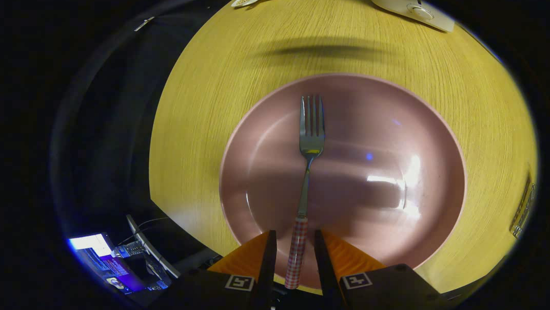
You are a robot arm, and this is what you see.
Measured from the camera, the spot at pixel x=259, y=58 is 17.6 cm away.
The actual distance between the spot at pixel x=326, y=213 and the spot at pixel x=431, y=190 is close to 9.4 cm.
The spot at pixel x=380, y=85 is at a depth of 9.5 cm.
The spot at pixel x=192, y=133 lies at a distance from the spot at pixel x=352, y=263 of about 25.0 cm.
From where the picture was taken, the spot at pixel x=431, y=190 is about 8.6 cm away.
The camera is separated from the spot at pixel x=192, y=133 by 22.2 cm.
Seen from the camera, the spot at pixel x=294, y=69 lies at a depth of 15.6 cm.
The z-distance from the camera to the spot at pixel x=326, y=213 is 12.9 cm.
